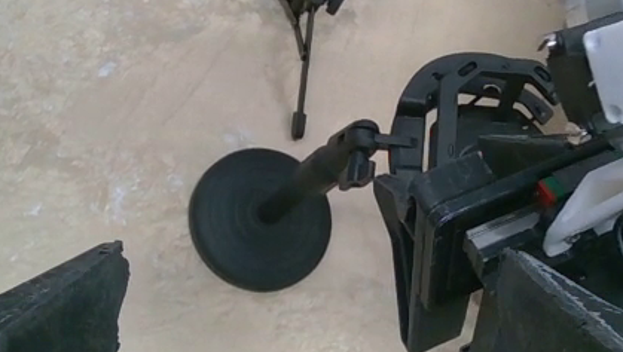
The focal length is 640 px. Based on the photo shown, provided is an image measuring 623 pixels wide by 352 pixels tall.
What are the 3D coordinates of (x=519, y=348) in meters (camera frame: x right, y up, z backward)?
(0.042, -0.035, -0.127)

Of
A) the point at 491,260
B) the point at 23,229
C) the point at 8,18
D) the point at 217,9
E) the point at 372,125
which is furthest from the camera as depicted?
the point at 217,9

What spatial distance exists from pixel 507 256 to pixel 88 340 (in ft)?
0.289

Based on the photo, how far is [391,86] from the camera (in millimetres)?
577

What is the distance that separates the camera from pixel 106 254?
0.136 m

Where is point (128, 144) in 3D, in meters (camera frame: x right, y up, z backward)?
(-0.134, 0.023, -0.478)

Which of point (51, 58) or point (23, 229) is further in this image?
point (51, 58)

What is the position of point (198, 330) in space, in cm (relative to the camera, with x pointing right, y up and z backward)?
(-7.8, -10.8, -45.5)

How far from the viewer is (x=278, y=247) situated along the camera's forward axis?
19.03 inches

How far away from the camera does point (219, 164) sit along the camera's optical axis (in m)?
0.488

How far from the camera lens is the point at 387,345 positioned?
19.72 inches

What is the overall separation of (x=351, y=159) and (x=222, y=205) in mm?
175

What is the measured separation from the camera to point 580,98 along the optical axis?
4.93 inches

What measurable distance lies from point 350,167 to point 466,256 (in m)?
0.157

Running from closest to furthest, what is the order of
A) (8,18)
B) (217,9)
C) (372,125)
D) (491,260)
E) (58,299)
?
(58,299) < (491,260) < (372,125) < (8,18) < (217,9)

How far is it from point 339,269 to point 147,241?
0.484 ft

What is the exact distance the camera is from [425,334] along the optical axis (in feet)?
0.750

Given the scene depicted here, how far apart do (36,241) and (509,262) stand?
0.377 m

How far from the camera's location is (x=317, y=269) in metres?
0.500

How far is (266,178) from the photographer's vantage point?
497 mm

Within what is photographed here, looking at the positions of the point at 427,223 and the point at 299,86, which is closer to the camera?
the point at 427,223

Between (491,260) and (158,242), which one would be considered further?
(158,242)

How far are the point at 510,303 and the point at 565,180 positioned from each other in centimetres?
4.6
